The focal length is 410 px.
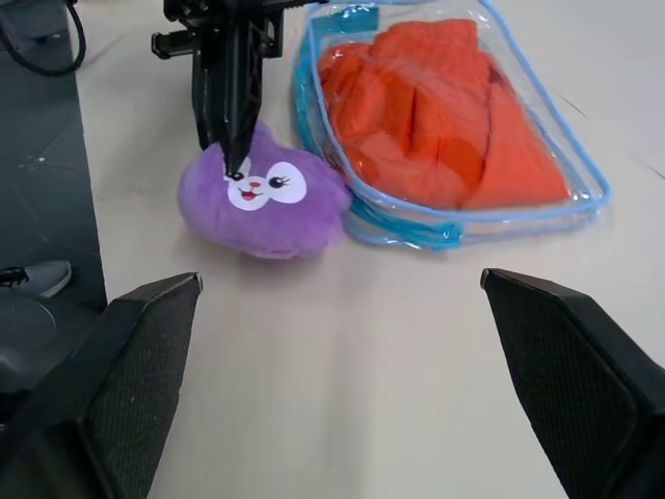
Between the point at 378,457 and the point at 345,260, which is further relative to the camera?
the point at 345,260

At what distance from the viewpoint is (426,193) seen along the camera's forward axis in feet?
0.849

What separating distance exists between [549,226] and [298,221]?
0.555ft

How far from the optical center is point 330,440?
0.193 metres

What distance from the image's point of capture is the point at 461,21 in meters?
0.345

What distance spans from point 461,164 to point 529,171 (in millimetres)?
47

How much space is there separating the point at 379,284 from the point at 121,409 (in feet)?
0.616

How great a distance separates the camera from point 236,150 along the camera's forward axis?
20.7 cm

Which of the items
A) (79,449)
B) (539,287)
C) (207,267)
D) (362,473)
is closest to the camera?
(79,449)

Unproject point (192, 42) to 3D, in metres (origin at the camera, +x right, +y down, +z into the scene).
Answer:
(-0.073, -0.112, 0.222)

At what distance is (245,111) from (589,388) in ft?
0.617

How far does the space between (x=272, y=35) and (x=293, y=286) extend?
14.1cm

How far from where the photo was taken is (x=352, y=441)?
19.3 cm

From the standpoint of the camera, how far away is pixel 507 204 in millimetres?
267

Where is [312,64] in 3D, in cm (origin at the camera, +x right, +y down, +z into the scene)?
(-1.1, -14.9, 33.1)

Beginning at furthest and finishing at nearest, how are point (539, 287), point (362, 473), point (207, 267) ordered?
point (207, 267) → point (362, 473) → point (539, 287)

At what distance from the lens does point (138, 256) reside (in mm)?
252

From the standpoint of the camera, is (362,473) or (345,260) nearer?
(362,473)

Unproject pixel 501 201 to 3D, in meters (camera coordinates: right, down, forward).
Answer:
(0.114, -0.030, 0.265)

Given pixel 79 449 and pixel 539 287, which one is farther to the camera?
pixel 539 287

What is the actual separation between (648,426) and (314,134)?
0.263 meters

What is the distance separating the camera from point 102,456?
0.186 ft

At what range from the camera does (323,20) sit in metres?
0.365
